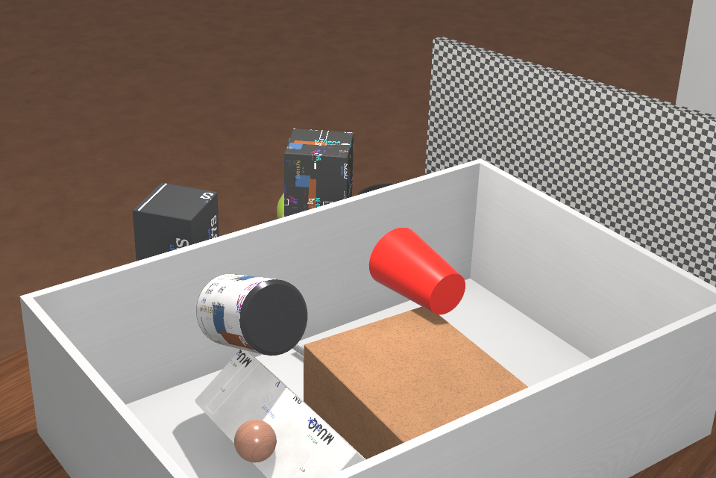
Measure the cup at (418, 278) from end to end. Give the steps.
Actual span: about 11.2 cm
Opposite edges: (378, 241), (452, 309)
Apparent span = sqrt((452 - 378)^2 + (309 - 241)^2) = 100 px
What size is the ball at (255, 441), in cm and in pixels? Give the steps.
Actual span: about 3.9 cm
Opposite edges: (234, 441), (276, 441)
Apparent span = 276 - 234 = 42 px
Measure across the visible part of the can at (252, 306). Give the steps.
Actual span: about 7.1 cm
Opposite edges: (244, 349), (259, 277)
Apparent span = sqrt((259 - 244)^2 + (349 - 277)^2) = 74 px
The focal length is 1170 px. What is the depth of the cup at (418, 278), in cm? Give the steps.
Distance from the camera = focal length * actual span / apparent span = 1170 * 11.2 / 100 = 131.0 cm
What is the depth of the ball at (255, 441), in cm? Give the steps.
Distance from the camera = focal length * actual span / apparent span = 1170 * 3.9 / 42 = 108.6 cm
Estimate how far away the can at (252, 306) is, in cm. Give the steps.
Distance from the camera = focal length * actual span / apparent span = 1170 * 7.1 / 74 = 112.3 cm
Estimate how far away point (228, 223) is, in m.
3.091
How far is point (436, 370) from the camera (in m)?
1.186
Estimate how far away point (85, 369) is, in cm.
104.6
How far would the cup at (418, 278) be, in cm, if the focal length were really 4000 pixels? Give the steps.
Distance from the camera = focal length * actual span / apparent span = 4000 * 11.2 / 100 = 448.0 cm
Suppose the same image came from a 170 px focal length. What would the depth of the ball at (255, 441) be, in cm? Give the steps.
Distance from the camera = focal length * actual span / apparent span = 170 * 3.9 / 42 = 15.8 cm
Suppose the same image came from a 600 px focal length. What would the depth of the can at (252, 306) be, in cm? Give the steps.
Distance from the camera = focal length * actual span / apparent span = 600 * 7.1 / 74 = 57.6 cm
